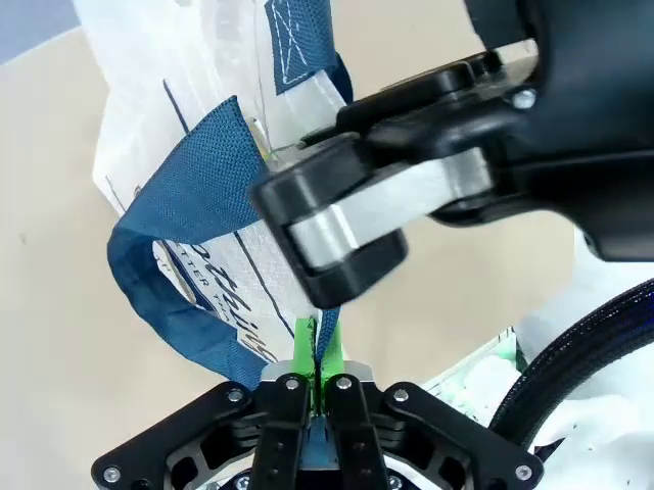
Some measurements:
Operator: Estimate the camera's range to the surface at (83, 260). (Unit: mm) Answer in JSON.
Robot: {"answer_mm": 329}
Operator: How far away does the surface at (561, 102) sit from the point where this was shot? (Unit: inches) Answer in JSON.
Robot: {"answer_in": 2}
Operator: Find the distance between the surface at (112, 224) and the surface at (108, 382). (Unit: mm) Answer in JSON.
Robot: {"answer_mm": 188}
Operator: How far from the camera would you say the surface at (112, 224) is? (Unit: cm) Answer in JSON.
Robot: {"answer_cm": 33}
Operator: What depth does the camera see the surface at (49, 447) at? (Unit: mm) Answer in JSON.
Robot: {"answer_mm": 343}
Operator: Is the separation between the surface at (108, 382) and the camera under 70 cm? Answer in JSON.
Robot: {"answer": true}
